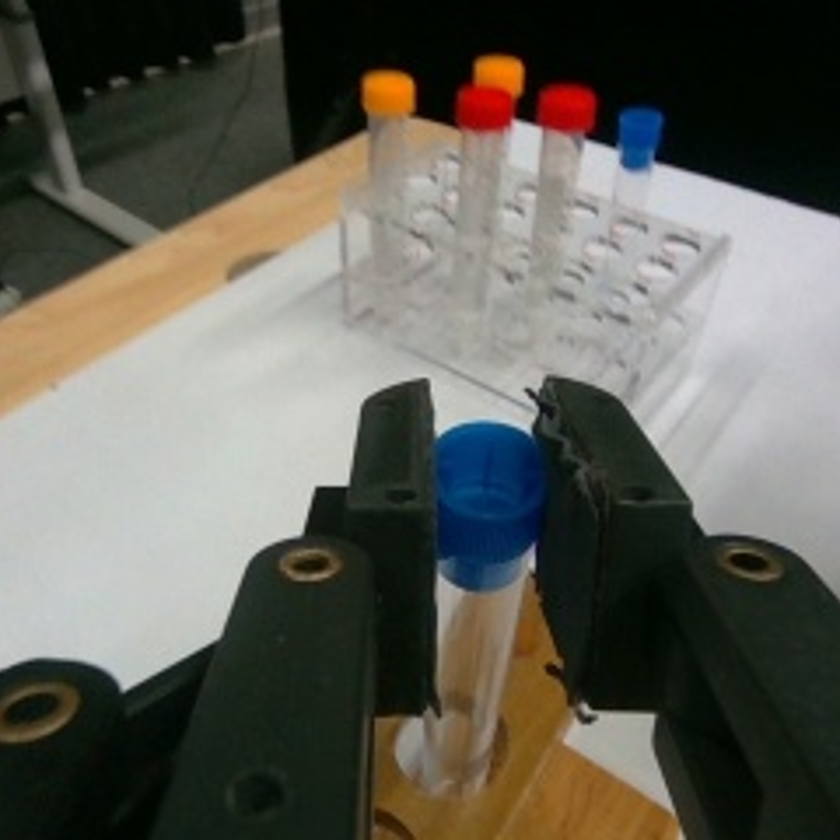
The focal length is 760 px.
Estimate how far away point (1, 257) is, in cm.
156.5
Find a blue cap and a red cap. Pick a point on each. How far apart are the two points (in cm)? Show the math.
Blue cap: at (488, 460), depth ≈ 9.4 cm
Red cap: at (481, 106), depth ≈ 28.1 cm
Difference across the image ≈ 12.2 cm
Depth difference = 28.1 - 9.4 = 18.7 cm
Total distance = √(difference across the image² + depth difference²) = √(12.2² + 18.7²) = 22.3 cm
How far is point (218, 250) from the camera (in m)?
0.478
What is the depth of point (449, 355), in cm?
36.2
